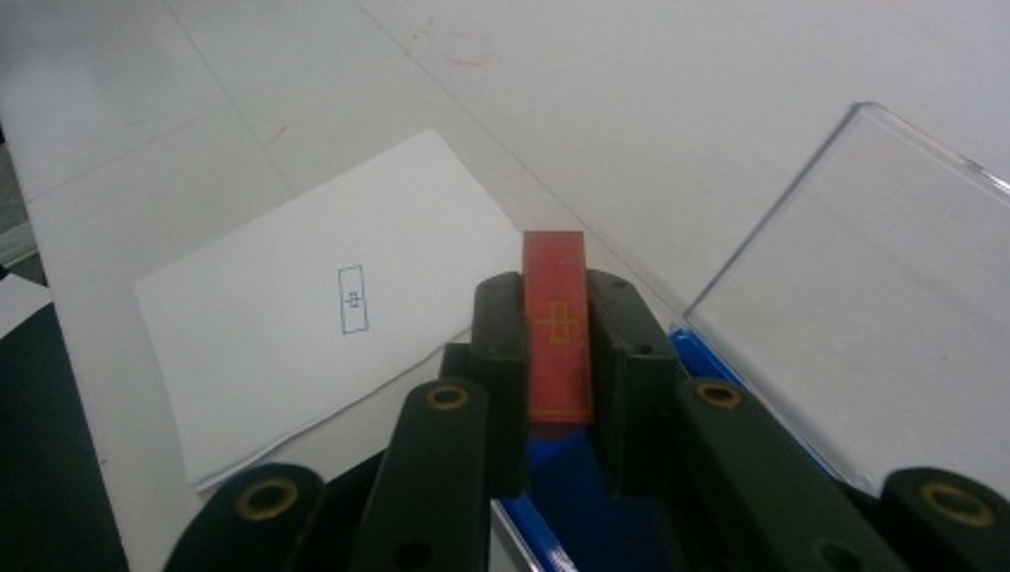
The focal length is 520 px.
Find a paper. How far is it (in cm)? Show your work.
Position in the image: (310, 306)
Edges: (167, 387), (492, 201)
Apparent size = √((492 - 167)² + (387 - 201)²) = 374 px
True size ≈ 14.5 cm
Distance from the camera = focal length · true size / apparent size = 520 · 14.5 / 374 = 20.2 cm
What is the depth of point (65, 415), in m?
0.203
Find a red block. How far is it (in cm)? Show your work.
Position in the image: (551, 249)
Edges: (553, 231), (562, 436)
Apparent size = √((562 - 553)² + (436 - 231)²) = 205 px
True size ≈ 3.9 cm
Distance from the camera = focal length · true size / apparent size = 520 · 3.9 / 205 = 9.9 cm
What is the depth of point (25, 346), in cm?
23.9
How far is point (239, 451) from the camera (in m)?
0.178
